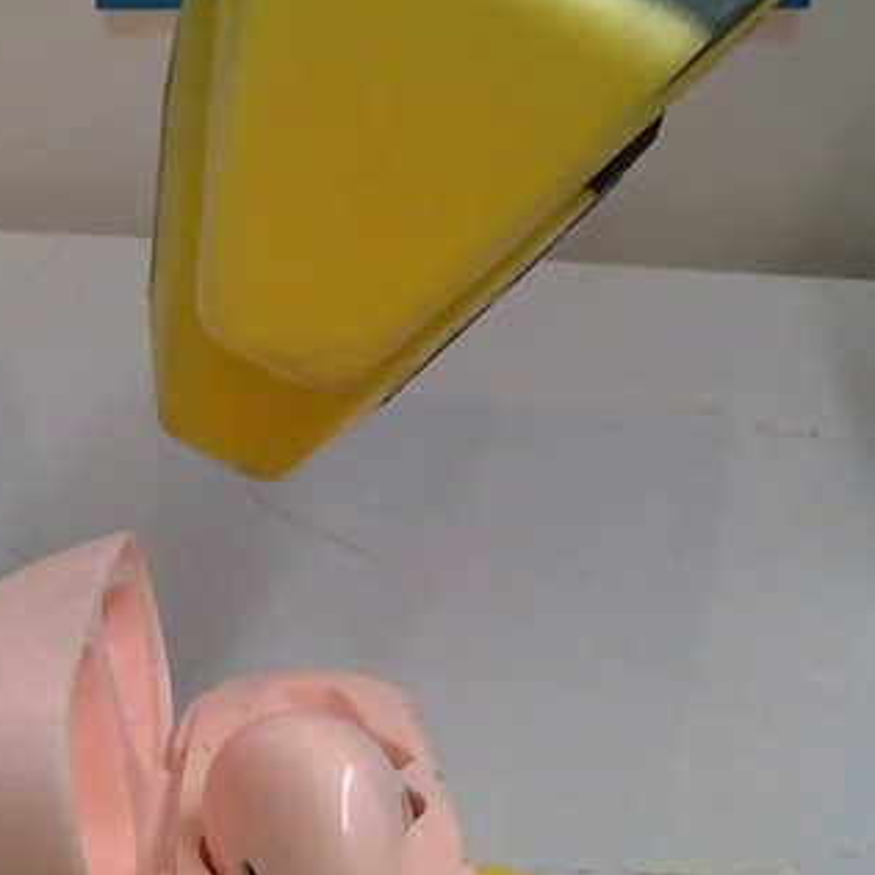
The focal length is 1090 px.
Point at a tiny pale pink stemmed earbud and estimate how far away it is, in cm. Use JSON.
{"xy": [303, 796], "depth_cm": 6.6}
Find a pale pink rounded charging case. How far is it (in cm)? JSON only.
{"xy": [40, 776], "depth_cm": 6.1}
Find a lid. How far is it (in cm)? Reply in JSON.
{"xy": [26, 713], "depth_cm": 6.4}
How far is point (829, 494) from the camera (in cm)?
39.0
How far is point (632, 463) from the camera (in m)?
0.416
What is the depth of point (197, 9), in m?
0.133
